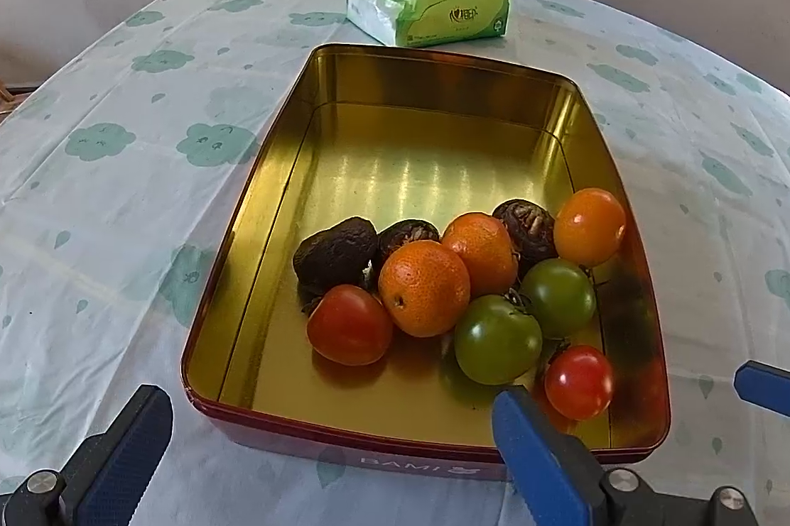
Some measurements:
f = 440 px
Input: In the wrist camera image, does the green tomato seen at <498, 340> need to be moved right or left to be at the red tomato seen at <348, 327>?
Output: left
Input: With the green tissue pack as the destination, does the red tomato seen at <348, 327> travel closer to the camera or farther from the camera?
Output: farther
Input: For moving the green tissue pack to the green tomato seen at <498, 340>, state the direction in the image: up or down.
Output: down
